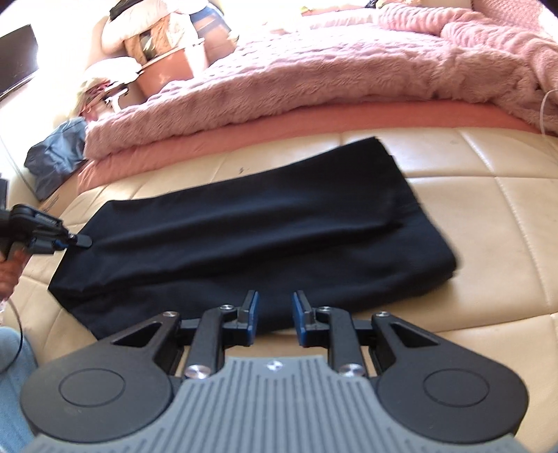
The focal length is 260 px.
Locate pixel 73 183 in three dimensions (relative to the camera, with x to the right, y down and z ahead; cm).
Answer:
(-111.9, -27.5, 108.4)

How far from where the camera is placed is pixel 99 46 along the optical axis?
1.242 meters

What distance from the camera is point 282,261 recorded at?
21.6cm

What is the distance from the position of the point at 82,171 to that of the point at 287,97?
72.7cm

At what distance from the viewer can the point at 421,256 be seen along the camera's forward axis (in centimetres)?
17.3

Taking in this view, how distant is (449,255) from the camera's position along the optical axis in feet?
0.534

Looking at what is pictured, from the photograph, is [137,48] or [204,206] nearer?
[204,206]

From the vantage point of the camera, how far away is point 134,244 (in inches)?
10.75

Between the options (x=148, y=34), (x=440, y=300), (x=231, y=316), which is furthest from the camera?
(x=148, y=34)

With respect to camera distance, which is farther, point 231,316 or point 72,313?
point 72,313

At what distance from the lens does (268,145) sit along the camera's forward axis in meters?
0.426

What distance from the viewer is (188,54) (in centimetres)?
146.3

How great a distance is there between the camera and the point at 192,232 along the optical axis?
261 millimetres

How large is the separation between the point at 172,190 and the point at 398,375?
0.424 meters

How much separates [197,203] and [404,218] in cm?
22.1

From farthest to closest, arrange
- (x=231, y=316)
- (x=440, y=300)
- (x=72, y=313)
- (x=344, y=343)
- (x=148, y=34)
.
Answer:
1. (x=148, y=34)
2. (x=72, y=313)
3. (x=440, y=300)
4. (x=231, y=316)
5. (x=344, y=343)

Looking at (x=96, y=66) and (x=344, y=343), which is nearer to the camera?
(x=344, y=343)

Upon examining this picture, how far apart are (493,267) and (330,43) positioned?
99.5 cm

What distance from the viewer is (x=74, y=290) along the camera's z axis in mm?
244

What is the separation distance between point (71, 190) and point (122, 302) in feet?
4.317

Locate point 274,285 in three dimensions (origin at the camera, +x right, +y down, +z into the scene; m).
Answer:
(-0.002, 0.041, 0.201)

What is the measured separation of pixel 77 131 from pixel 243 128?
4.215ft

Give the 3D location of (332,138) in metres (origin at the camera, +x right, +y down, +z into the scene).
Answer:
(0.087, -0.149, 0.381)
